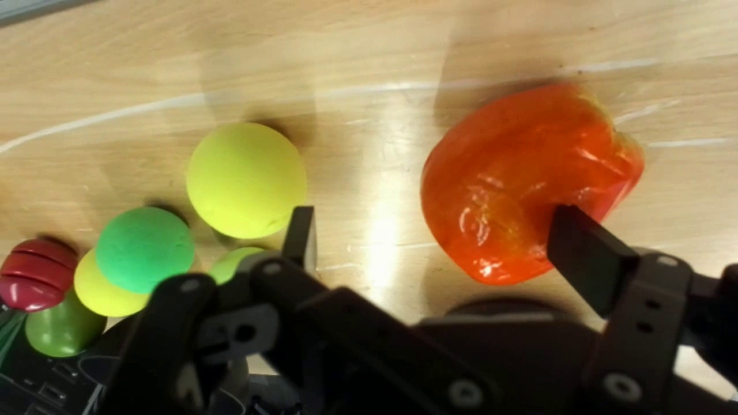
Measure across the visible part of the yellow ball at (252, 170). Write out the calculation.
Physical size ~ 5.9 cm
Edge pixels: (211, 226), (280, 133)
Apparent size = sqrt((280 - 211)**2 + (226 - 133)**2) = 116 px
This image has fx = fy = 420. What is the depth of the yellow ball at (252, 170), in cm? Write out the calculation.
Distance = focal length * physical size / apparent size = 420 * 5.9 / 116 = 21.4 cm
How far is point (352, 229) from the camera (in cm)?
28.6
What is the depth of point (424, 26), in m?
0.175
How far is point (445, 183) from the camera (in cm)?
16.3
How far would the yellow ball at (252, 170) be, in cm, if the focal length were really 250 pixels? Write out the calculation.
Distance = focal length * physical size / apparent size = 250 * 5.9 / 116 = 12.7 cm
